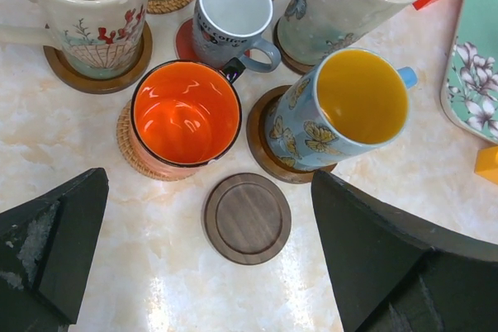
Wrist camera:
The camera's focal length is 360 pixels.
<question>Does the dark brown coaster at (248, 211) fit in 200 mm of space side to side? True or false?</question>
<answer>true</answer>
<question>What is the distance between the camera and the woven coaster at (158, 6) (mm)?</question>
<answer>397</answer>
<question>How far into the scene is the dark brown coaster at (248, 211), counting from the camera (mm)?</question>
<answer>357</answer>
